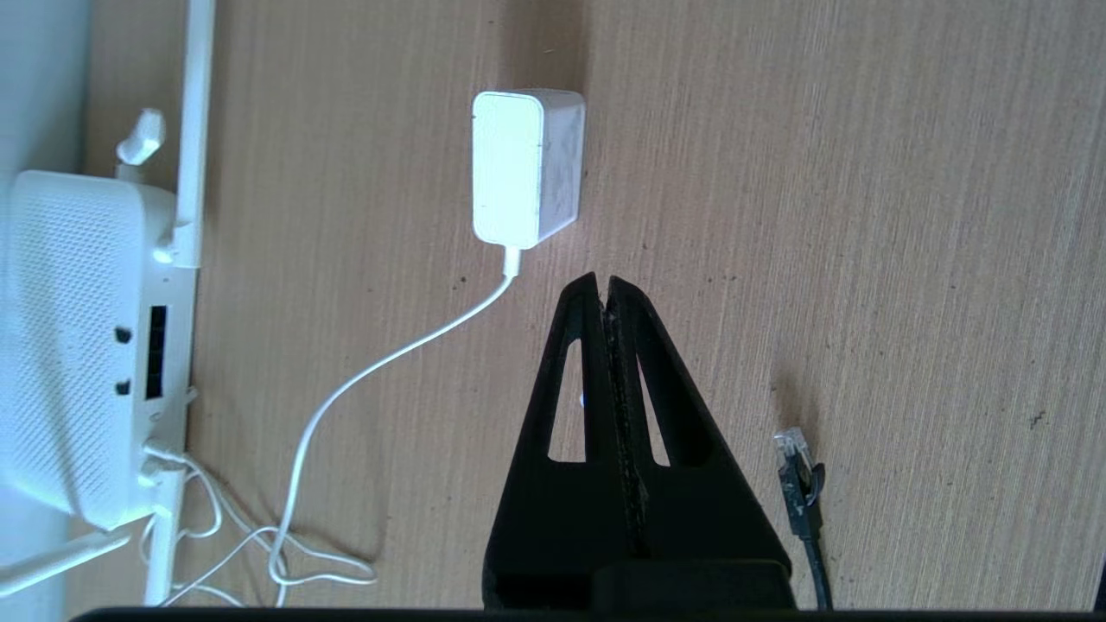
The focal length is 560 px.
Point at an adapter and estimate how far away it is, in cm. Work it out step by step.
Location: (525, 169)
Edges: (528, 90), (528, 248)
Size in pixels = 248 - 90 = 158 px
Real size ≈ 5.6 cm
Distance = focal length · real size / size in pixels = 560 · 5.6 / 158 = 19.8 cm
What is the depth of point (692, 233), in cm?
23.2
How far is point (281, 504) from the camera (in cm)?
32.5
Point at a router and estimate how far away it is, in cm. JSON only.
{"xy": [73, 345], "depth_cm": 32.5}
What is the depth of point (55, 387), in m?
0.33
